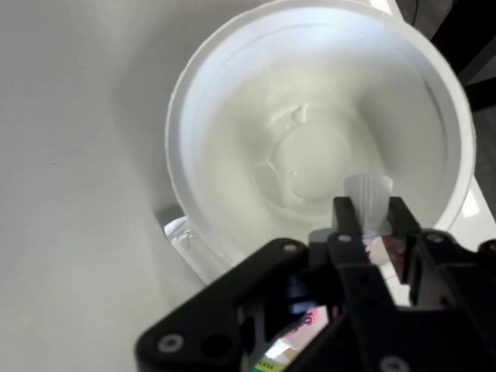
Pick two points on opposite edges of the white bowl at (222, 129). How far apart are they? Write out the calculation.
Real size ≈ 15.9 cm
Opposite edges: (166, 157), (464, 93)
Size in pixels = √((464 − 166)² + (157 − 93)²) = 305 px
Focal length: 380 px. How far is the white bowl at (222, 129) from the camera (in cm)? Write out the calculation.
Distance = focal length × real size ÷ size in pixels = 380 × 15.9 ÷ 305 = 19.8 cm
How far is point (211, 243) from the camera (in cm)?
17.8
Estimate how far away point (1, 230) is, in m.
0.22
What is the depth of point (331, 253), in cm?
11.8
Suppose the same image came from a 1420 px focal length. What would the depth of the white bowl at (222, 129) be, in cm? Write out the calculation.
Distance = focal length × real size ÷ size in pixels = 1420 × 15.9 ÷ 305 = 74.0 cm
